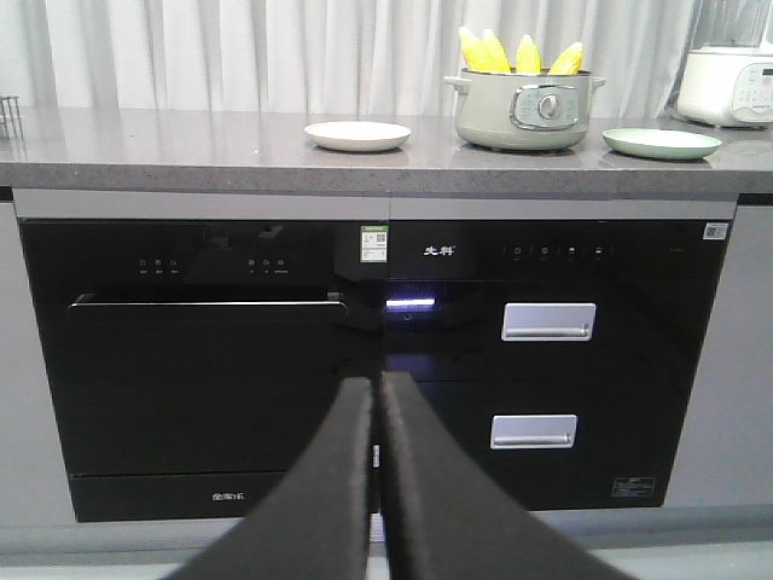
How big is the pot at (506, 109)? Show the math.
Actual span ≈ 24.7 cm
Endpoints: (456, 109), (589, 111)
Span in the image = √((589 - 456)² + (111 - 109)²) = 133 px
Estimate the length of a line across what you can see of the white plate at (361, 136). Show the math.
Actual span ≈ 18.1 cm
Endpoints: (309, 136), (408, 136)
Span in the image = 408 - 309 = 99 px
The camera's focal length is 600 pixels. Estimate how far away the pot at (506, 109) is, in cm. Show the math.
Distance from the camera = focal length · actual span / span in the image = 600 · 24.7 / 133 = 111.4 cm
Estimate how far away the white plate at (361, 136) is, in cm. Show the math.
Distance from the camera = focal length · actual span / span in the image = 600 · 18.1 / 99 = 109.7 cm
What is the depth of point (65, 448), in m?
1.097
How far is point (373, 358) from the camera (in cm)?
108.4
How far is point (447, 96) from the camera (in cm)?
158.6
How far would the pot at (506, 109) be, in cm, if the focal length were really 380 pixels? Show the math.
Distance from the camera = focal length · actual span / span in the image = 380 · 24.7 / 133 = 70.6 cm
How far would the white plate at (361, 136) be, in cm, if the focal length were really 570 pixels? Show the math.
Distance from the camera = focal length · actual span / span in the image = 570 · 18.1 / 99 = 104.2 cm
